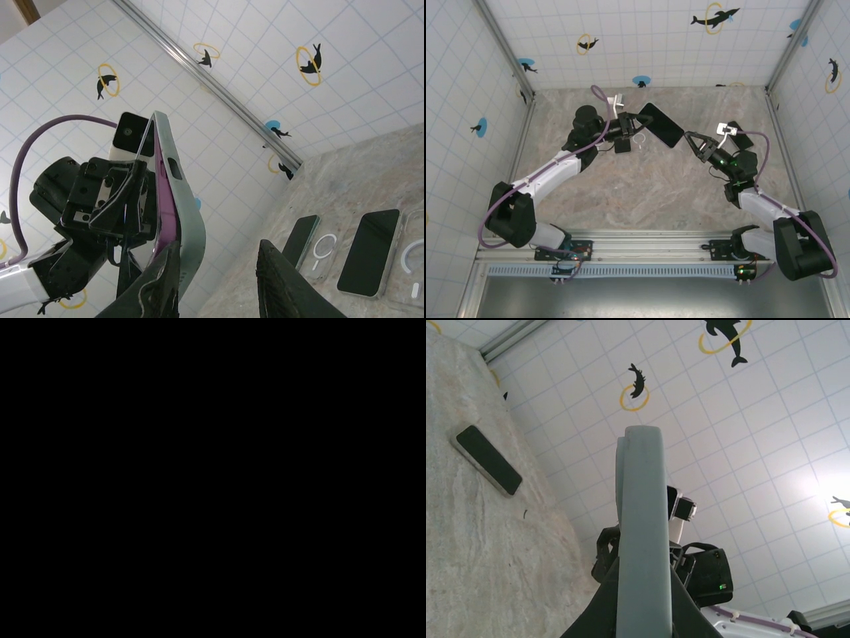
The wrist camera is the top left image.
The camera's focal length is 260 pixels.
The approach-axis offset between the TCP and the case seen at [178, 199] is three centimetres.
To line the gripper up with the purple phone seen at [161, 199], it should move three centimetres left and one centimetre up.
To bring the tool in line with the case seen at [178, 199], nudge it left.
